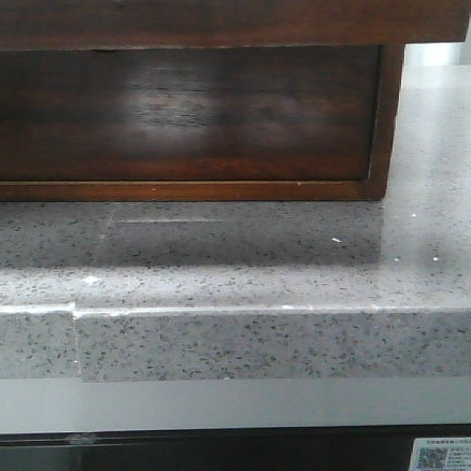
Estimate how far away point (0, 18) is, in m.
0.20
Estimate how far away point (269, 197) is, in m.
0.34
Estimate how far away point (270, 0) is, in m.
0.20
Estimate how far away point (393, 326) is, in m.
0.24
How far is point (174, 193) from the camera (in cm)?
34.5
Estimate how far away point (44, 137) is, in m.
0.33
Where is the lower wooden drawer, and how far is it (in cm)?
(226, 113), 32.7 cm
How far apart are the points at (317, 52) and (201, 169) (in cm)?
10.0
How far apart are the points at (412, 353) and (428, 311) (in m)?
0.02
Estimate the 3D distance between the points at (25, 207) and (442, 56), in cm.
70.9
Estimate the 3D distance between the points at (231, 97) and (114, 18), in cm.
12.7
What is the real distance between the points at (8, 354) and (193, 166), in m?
0.16
